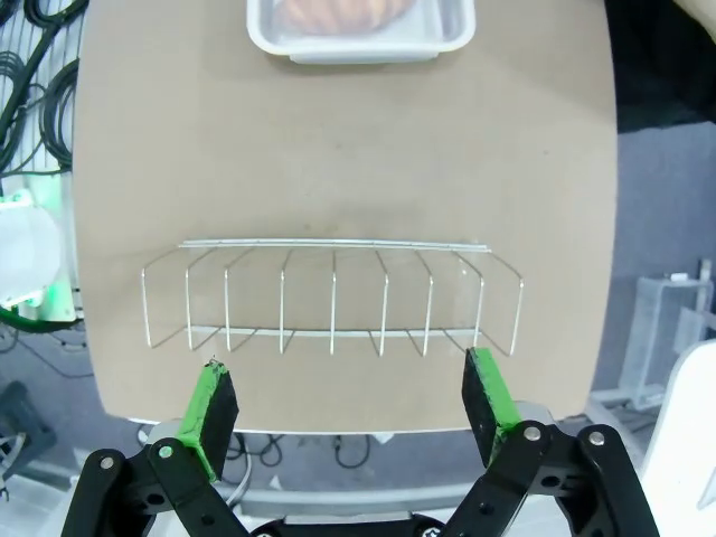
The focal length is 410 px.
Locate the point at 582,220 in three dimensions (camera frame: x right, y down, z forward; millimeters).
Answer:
(235, -58, 389)

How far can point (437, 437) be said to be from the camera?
4.840ft

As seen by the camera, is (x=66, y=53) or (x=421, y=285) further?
(x=66, y=53)

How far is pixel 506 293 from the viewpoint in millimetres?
398

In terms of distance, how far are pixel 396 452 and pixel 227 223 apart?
53.22 inches

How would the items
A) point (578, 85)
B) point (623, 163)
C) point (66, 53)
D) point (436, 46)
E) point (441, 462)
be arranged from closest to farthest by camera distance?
point (436, 46), point (578, 85), point (66, 53), point (623, 163), point (441, 462)

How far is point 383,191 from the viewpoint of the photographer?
0.380 metres

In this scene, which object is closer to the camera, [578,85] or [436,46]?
[436,46]

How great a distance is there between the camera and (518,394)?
417 mm

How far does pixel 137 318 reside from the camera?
391 mm

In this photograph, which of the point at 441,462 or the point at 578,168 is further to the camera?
the point at 441,462

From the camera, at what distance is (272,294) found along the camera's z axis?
392 mm

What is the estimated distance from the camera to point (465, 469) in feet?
4.967

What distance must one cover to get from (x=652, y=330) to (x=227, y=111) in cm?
166.6

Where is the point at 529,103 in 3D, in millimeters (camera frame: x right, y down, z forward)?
(172, -177, 369)

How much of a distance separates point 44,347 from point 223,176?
163.0 centimetres

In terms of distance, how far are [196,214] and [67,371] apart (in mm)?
1546

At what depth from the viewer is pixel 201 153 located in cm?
36.8

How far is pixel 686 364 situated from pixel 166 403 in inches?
28.08

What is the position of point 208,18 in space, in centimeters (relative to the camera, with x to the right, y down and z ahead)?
(-16.2, -27.1, 34.7)

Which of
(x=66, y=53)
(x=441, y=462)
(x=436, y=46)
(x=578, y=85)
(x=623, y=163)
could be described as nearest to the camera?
(x=436, y=46)

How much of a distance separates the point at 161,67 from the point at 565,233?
1.512 feet

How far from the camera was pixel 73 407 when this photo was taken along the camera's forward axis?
4.571ft
